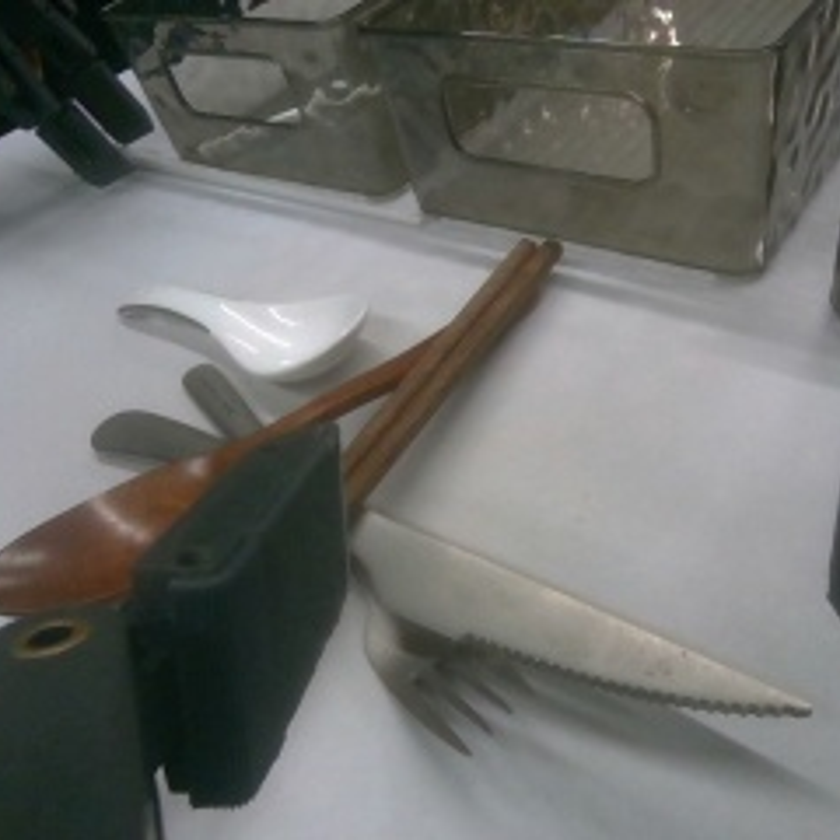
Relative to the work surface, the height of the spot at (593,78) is 6.6 cm.
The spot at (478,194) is 1.7 cm above the work surface.
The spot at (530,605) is 1.7 cm above the work surface.
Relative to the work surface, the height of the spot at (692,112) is 5.8 cm.
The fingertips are 7.9 cm off the work surface.
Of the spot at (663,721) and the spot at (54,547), the spot at (54,547) is higher.
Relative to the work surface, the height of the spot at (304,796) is 0.0 cm.
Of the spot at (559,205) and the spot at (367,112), the spot at (559,205) is lower.
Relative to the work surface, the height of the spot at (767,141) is 4.9 cm.
